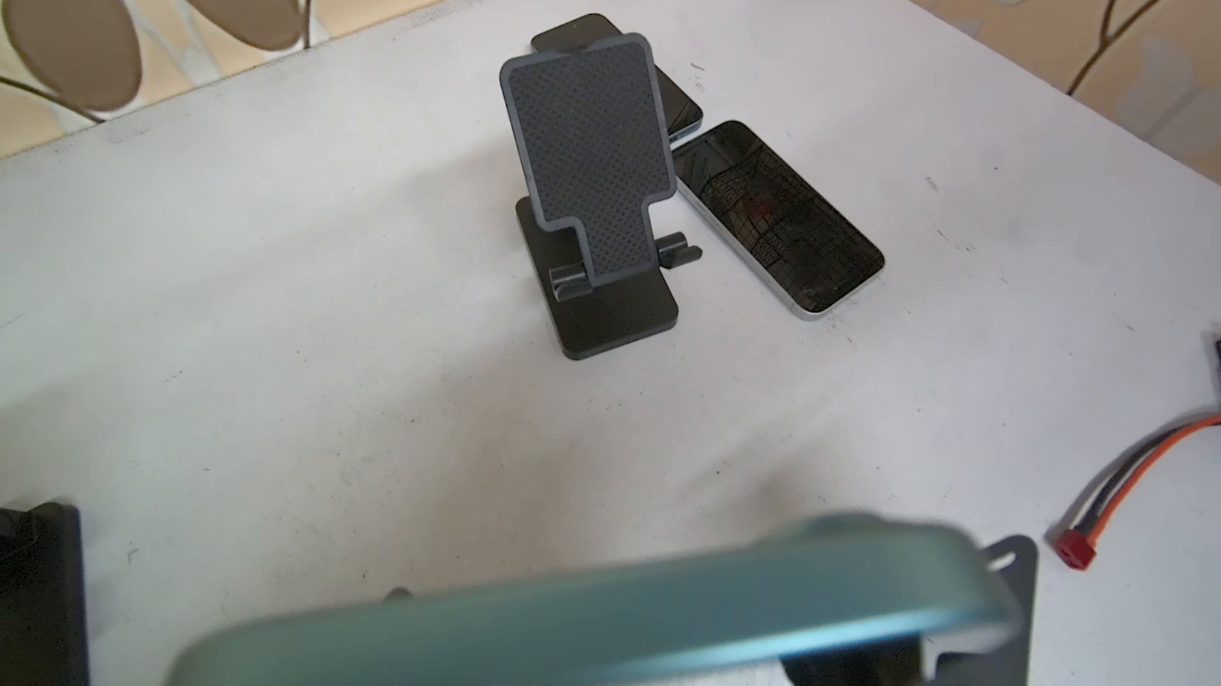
The estimated distance from the rectangular stand seen at x=627, y=310 to the phone seen at x=782, y=226 is 11.4 centimeters.
The physical length of the phone seen at x=782, y=226 comes to roughly 14.3 centimeters.
